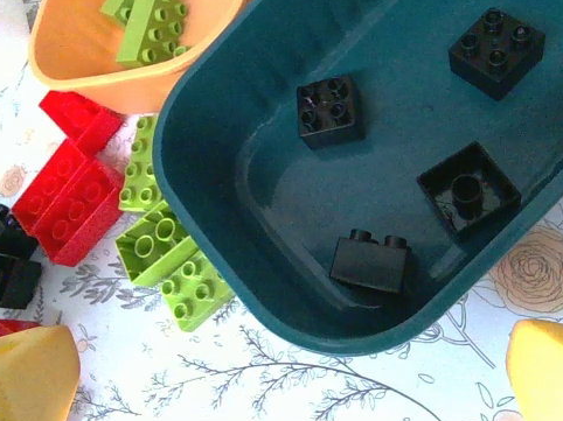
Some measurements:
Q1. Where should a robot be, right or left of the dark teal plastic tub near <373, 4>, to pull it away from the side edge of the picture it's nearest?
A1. Left.

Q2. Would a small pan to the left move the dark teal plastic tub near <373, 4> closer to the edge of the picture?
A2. Yes.

